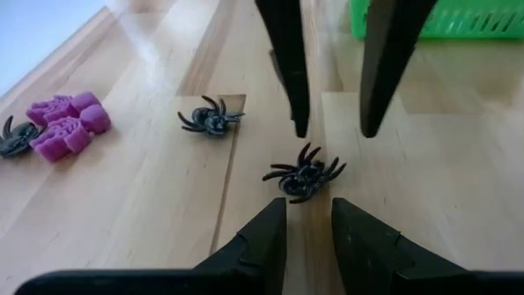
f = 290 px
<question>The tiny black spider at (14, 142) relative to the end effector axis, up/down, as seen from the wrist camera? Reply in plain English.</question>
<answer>In the gripper's frame, the tiny black spider at (14, 142) sits relative to its pointing line, up or down, at 1.6 centimetres up.</answer>
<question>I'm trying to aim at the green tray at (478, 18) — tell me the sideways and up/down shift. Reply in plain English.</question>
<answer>Getting the TCP in line with the green tray takes 11.3 centimetres to the right and 7.9 centimetres up.</answer>
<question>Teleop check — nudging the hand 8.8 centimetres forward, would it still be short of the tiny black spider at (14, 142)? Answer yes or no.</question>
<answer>No</answer>
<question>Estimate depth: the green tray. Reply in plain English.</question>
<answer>The green tray is at a depth of 18.0 centimetres.</answer>
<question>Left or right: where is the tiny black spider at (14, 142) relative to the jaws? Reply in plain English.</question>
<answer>Measured against the claw, the tiny black spider at (14, 142) lies left.</answer>
